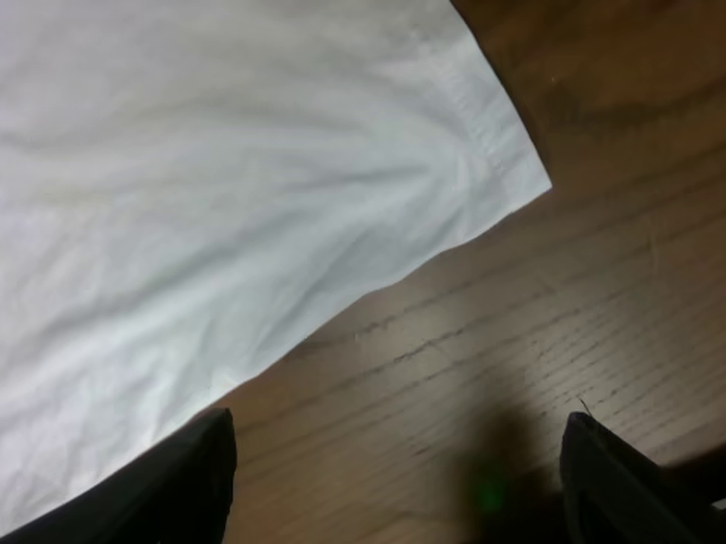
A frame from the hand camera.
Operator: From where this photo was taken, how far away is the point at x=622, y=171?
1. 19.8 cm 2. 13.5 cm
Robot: 1
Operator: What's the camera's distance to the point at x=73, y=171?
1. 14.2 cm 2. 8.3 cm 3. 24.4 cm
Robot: 3
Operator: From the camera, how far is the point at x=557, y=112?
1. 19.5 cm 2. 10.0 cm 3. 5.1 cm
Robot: 1
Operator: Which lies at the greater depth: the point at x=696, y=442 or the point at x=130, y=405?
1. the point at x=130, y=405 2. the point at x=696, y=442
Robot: 1
